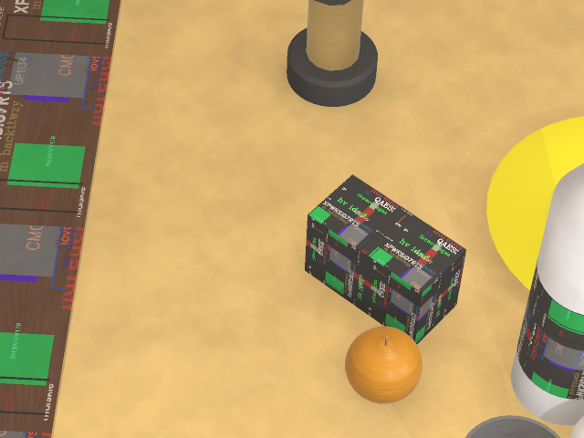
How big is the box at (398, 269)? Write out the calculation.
True span ≈ 15.2 cm
Opposite edges: (311, 211), (453, 306)
Span in the image = √((453 − 311)² + (306 − 211)²) = 171 px
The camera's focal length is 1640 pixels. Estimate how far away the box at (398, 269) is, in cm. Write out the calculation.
Distance = focal length × true span ÷ span in the image = 1640 × 15.2 ÷ 171 = 145.8 cm
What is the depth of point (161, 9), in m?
1.664
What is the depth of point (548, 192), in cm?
151.9
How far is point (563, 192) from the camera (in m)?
1.205
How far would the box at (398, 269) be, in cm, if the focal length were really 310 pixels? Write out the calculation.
Distance = focal length × true span ÷ span in the image = 310 × 15.2 ÷ 171 = 27.6 cm
